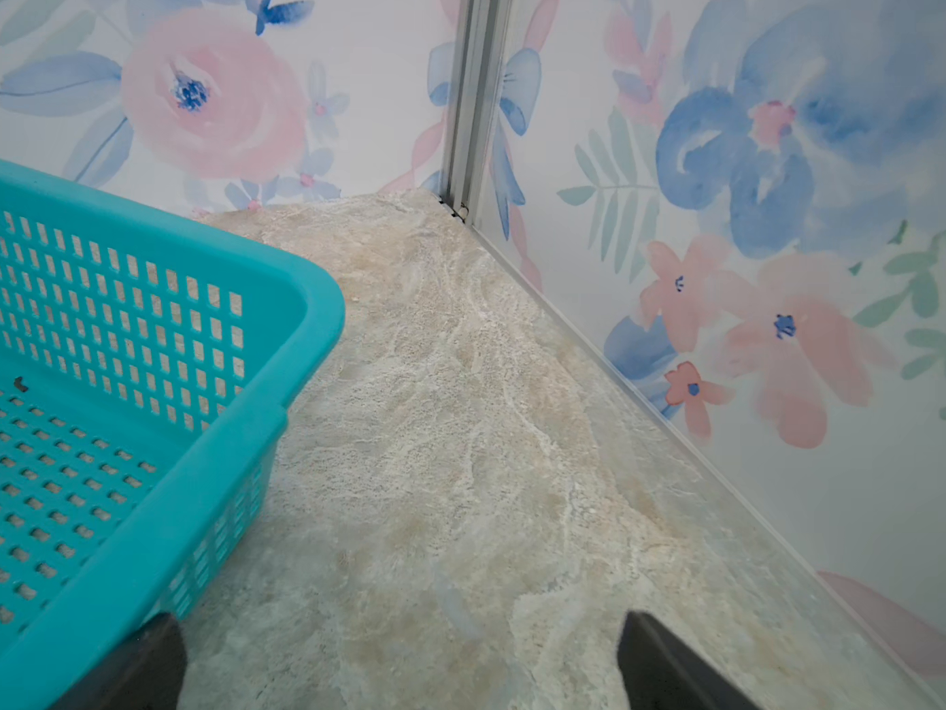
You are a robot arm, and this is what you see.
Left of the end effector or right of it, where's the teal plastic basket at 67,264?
left
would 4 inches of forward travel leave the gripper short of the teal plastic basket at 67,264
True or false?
true
